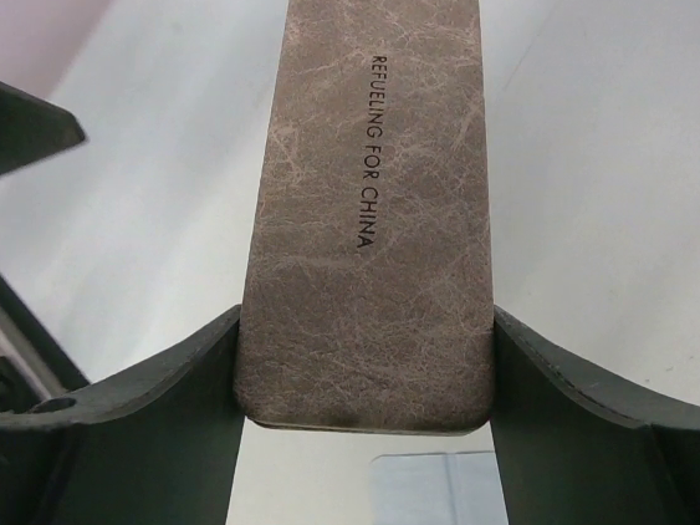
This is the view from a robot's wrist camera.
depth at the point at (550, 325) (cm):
33
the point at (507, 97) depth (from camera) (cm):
37
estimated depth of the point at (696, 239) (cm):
30
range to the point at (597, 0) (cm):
35
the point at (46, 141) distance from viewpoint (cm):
21
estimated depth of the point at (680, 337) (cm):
30
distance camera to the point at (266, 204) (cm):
14
